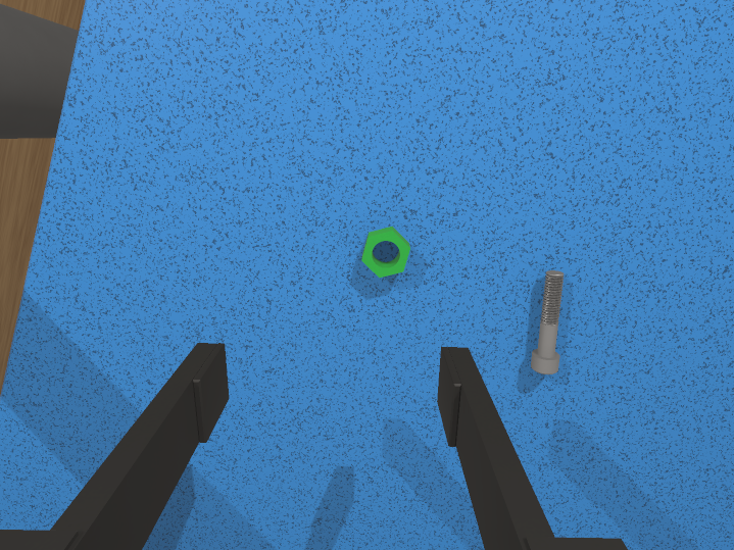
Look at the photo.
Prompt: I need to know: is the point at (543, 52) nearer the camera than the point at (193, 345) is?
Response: Yes

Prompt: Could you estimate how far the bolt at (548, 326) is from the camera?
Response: Roughly 8.4 inches

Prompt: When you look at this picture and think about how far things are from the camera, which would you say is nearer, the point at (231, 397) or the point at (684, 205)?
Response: The point at (684, 205)

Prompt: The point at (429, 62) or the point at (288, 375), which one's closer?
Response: The point at (429, 62)

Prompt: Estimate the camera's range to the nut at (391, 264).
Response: Roughly 8.3 inches

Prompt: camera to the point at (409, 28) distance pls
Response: Roughly 7.4 inches

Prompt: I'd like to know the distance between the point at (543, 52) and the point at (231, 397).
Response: Roughly 8.4 inches

